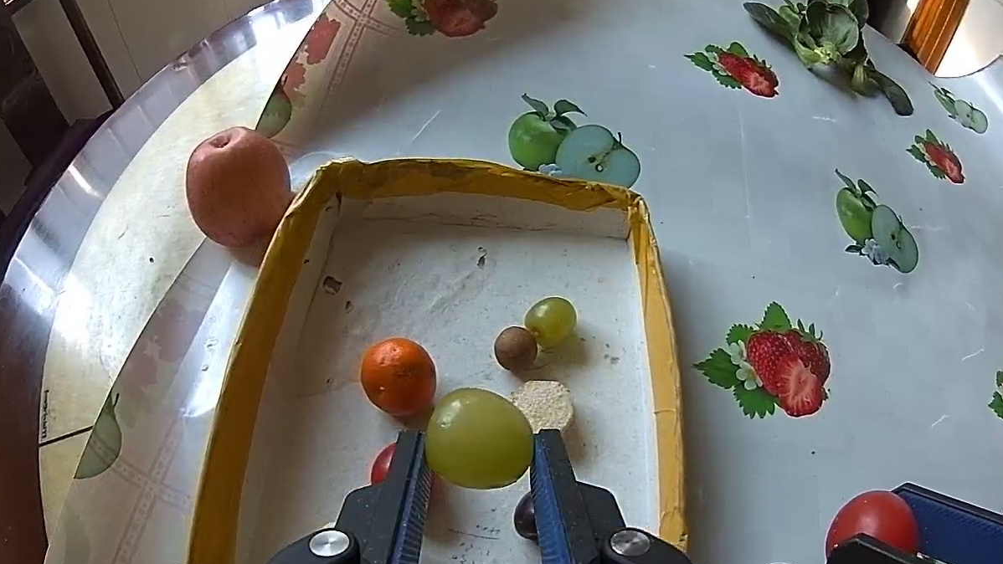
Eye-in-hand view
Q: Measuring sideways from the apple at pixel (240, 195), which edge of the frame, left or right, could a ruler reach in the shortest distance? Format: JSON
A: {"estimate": "left"}
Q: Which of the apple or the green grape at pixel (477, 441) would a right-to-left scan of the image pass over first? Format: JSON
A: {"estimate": "the green grape"}
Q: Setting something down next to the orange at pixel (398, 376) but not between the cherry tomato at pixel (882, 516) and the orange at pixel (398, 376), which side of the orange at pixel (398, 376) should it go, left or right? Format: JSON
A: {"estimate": "left"}
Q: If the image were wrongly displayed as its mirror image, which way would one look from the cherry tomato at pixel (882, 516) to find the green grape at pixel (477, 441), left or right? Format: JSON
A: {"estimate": "right"}
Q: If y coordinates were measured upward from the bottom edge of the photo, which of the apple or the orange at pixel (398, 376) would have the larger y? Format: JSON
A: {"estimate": "the apple"}
